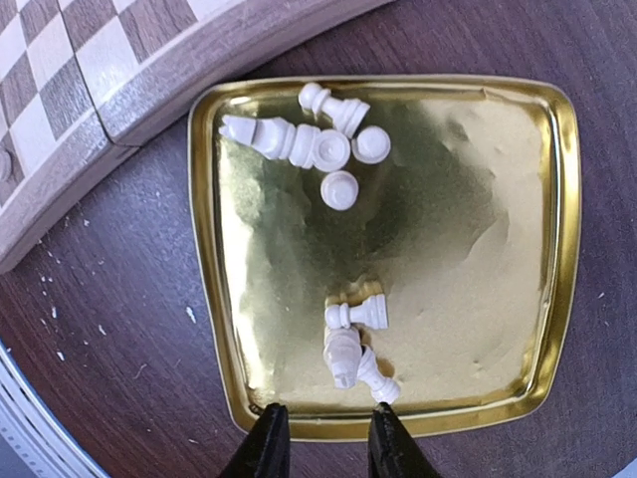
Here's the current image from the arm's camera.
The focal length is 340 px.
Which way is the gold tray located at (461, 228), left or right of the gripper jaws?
right

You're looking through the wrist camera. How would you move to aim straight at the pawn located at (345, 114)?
right: 0.7 centimetres, up: 8.0 centimetres

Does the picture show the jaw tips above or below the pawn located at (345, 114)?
below

